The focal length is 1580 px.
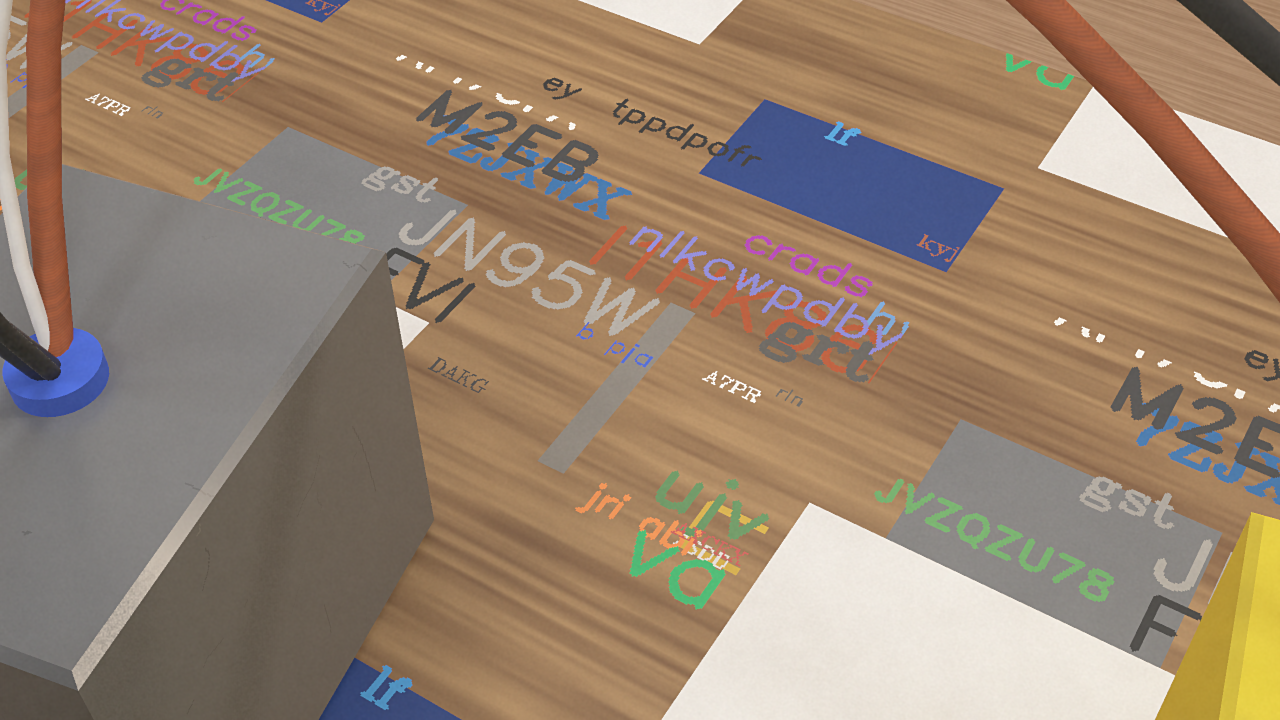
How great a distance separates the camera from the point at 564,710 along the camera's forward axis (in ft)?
1.184

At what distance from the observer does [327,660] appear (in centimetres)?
35.4

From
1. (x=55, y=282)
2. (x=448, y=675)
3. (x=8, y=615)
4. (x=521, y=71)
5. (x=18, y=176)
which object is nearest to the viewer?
(x=8, y=615)

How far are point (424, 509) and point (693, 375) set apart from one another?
0.281 feet

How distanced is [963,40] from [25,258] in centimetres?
33.4

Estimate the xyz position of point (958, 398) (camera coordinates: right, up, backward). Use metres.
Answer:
(0.085, -0.010, -0.422)

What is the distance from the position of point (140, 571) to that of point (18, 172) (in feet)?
0.849

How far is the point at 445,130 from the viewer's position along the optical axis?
0.499 meters

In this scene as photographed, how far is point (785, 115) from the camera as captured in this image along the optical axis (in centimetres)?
50.2

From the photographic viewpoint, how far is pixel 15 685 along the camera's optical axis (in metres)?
0.267

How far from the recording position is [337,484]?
13.13 inches

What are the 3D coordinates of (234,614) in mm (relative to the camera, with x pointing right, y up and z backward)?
(-78, -49, -304)

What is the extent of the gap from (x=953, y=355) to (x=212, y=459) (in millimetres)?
220

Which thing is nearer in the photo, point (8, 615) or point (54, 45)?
point (8, 615)

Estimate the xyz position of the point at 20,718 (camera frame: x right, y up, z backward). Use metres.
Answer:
(-0.109, -0.063, -0.278)

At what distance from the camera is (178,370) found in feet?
0.990

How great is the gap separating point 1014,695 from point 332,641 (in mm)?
156

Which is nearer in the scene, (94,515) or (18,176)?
(94,515)

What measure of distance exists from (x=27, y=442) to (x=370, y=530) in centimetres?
8.8

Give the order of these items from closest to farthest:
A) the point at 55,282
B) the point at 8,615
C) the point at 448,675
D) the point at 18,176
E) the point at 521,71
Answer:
the point at 8,615 < the point at 55,282 < the point at 448,675 < the point at 18,176 < the point at 521,71

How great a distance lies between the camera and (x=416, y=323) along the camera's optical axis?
443mm

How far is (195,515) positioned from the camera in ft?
0.920

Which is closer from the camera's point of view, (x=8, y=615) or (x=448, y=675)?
(x=8, y=615)
